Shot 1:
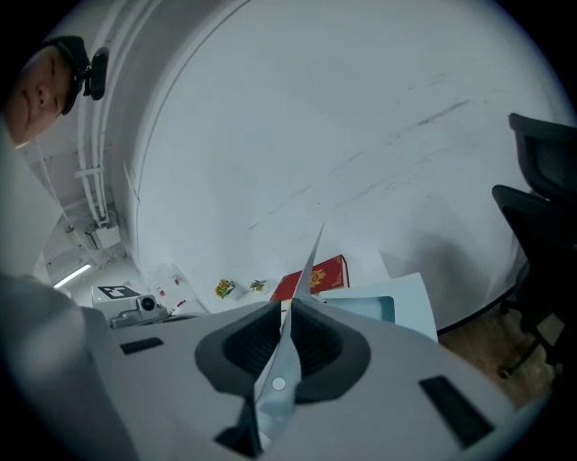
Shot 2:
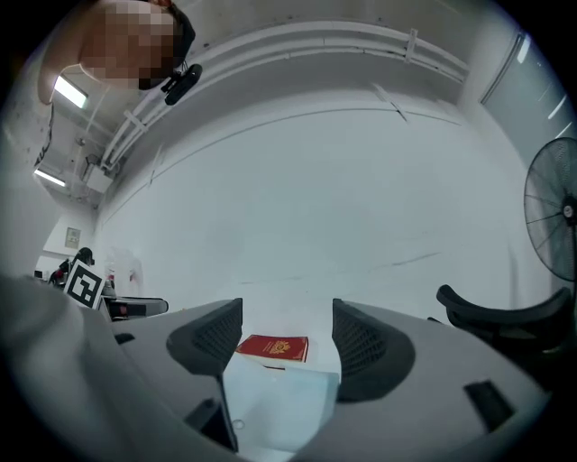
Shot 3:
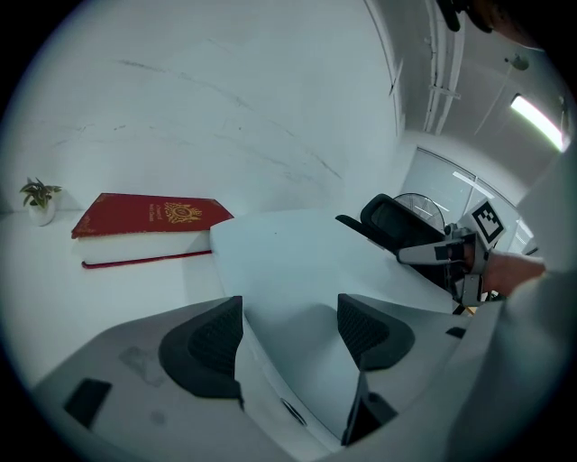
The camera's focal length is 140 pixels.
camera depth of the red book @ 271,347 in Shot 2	44cm.
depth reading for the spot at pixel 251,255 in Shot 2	66cm.
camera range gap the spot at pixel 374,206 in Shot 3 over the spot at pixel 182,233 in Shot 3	29cm.
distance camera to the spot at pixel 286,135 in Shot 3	40cm.
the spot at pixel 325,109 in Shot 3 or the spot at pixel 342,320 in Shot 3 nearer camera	The spot at pixel 342,320 in Shot 3.
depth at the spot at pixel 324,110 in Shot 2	79cm.
